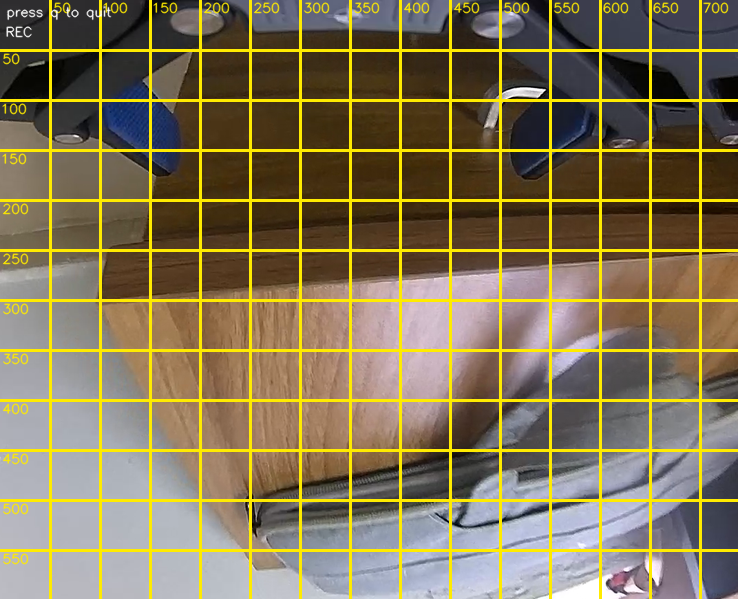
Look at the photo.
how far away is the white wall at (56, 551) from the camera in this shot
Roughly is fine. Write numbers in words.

forty-five centimetres

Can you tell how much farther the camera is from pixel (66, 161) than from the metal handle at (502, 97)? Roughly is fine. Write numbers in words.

forty-seven centimetres

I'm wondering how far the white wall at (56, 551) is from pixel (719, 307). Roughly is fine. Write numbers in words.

sixty-four centimetres

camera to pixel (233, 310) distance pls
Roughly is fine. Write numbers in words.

fifteen centimetres

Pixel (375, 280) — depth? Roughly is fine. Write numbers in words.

fifteen centimetres

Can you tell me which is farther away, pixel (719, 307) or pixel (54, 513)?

pixel (54, 513)

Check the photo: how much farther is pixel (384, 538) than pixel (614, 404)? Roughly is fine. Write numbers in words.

eight centimetres

